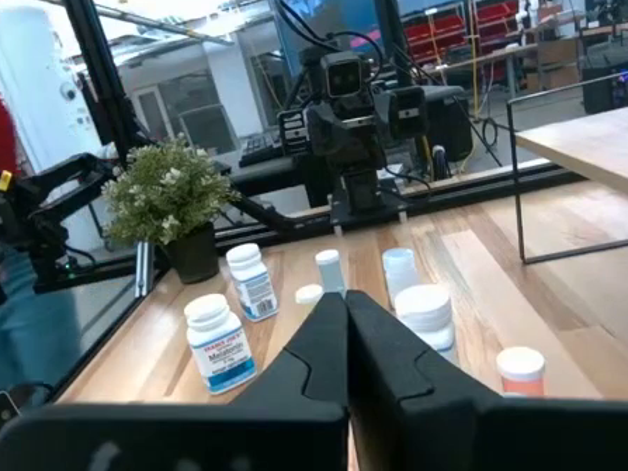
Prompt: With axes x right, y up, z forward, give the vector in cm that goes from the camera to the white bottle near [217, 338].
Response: (-7.0, -9.3, 41.1)

